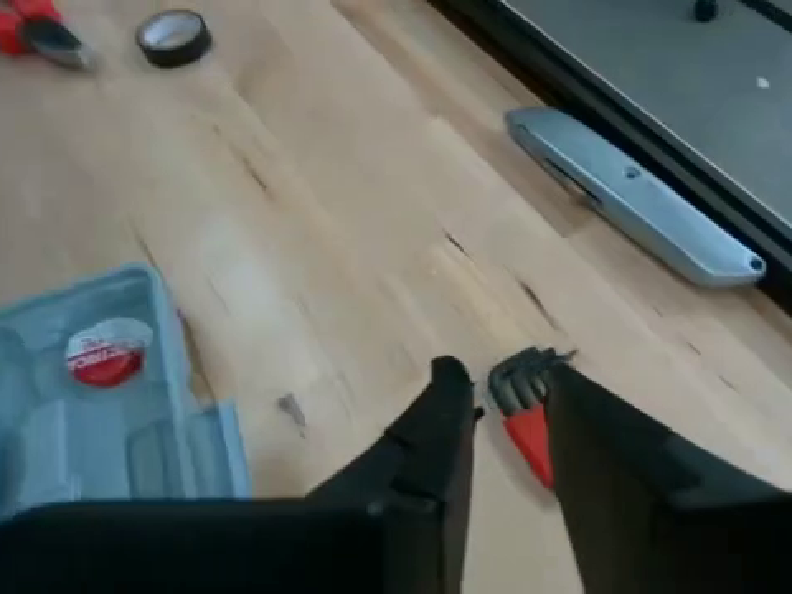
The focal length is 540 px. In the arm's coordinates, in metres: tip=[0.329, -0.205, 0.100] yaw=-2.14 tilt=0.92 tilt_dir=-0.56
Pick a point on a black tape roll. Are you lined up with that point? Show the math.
Black tape roll: at (175, 38)
Where the gripper would land if it went straight down: (496, 500)
Offset right in the picture: about -0.196 m
Offset up in the picture: about 0.275 m
Picture right, in the arm's axes = (cos(yaw), sin(yaw)) = (cos(-2.14), sin(-2.14)) = (-0.539, -0.842)
Picture up, in the arm's axes = (-sin(yaw), cos(yaw)) = (0.842, -0.539)
Move = offset right * picture right + offset up * picture up = -0.196 * (-0.539, -0.842) + 0.275 * (0.842, -0.539) = (0.337, 0.017) m
Goal = tip + move = (0.329, -0.205) + (0.337, 0.017) = (0.666, -0.188) m
Distance to move = sqrt(0.337^2 + 0.017^2) = 0.337 m
Lined up (within 0.02 m)? 0.337 >= 0.02, so no
